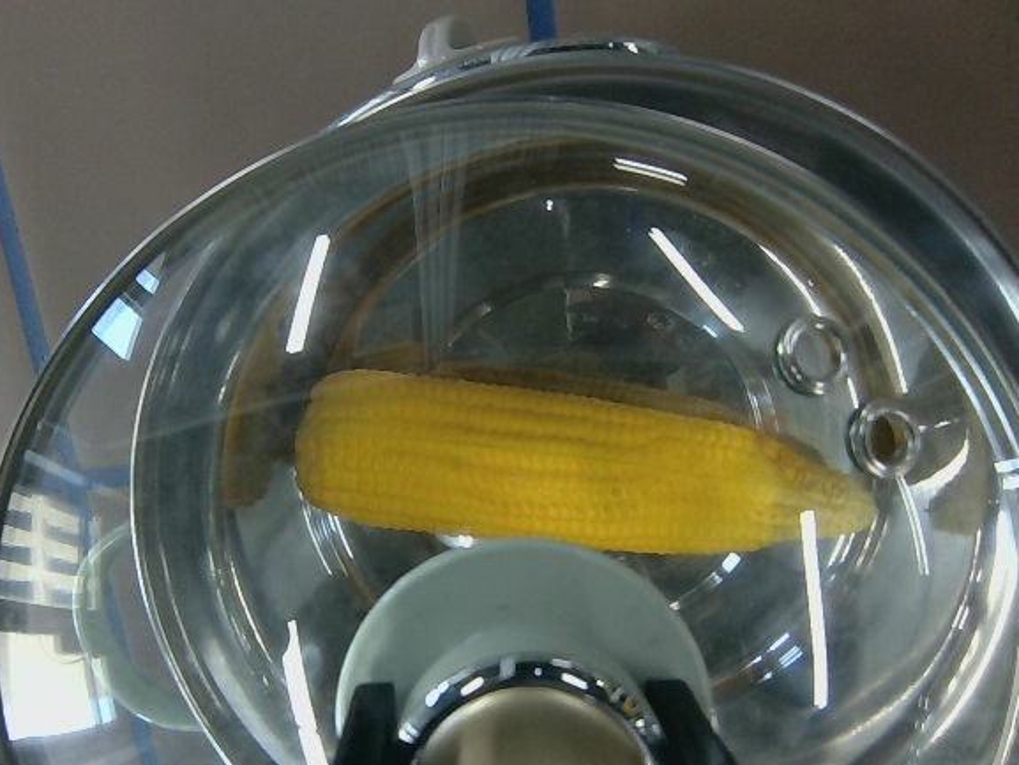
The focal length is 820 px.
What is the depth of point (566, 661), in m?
0.139
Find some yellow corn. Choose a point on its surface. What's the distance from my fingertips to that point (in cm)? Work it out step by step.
Where the fingertips would meet: at (519, 725), depth ≈ 16.0 cm
Yellow corn: at (560, 465), depth ≈ 24.5 cm
Ahead = object depth - fingertip depth = 24.5 - 16.0 = 8.5 cm
Right of the fingertips ≈ 1.8 cm
Down from the fingertips ≈ -4.6 cm
Straight-line distance = √(ahead² + right² + down²) = √(8.5² + 1.8² + (-4.6)²) = 9.8 cm
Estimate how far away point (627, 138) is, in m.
0.196
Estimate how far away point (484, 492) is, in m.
0.249
